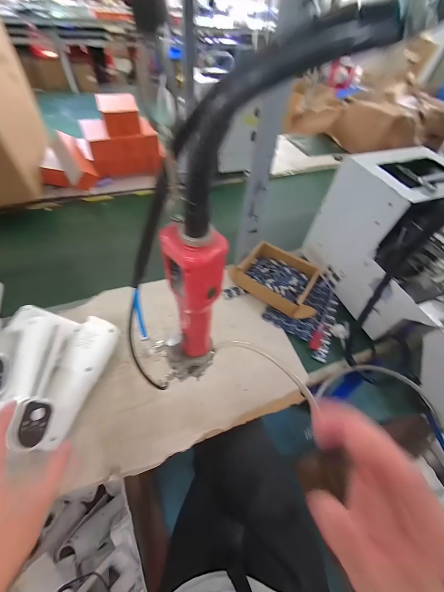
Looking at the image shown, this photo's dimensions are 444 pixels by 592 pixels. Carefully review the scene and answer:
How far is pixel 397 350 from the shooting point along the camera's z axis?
533 millimetres

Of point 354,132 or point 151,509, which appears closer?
point 151,509

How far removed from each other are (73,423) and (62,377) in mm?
76

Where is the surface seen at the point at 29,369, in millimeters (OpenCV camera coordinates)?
(-276, 106, 348)

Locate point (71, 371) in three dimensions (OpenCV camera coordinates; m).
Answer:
(-0.249, 0.125, 0.403)

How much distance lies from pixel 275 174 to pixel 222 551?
3.821ft

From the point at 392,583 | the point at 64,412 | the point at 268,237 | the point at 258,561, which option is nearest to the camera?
the point at 392,583

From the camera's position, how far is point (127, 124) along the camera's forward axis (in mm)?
778

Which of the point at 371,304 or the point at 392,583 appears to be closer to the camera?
the point at 392,583

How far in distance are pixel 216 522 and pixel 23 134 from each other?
106.7 centimetres

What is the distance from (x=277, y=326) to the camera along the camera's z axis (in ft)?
1.81

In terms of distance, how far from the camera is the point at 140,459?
39.9 cm

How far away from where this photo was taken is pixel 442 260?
0.42 metres

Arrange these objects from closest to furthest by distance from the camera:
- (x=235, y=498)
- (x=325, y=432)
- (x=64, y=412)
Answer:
(x=325, y=432), (x=64, y=412), (x=235, y=498)

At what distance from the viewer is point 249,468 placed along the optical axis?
51.4 centimetres

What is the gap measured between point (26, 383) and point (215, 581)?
1.412 feet

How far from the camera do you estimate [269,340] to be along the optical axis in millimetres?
535

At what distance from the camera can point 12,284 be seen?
2.615ft

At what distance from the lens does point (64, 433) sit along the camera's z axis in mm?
378

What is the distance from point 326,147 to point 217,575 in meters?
1.50

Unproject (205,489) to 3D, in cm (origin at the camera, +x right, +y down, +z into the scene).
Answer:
(-3.8, 44.4, 55.8)

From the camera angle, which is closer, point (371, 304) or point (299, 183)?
point (371, 304)

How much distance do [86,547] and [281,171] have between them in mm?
1385
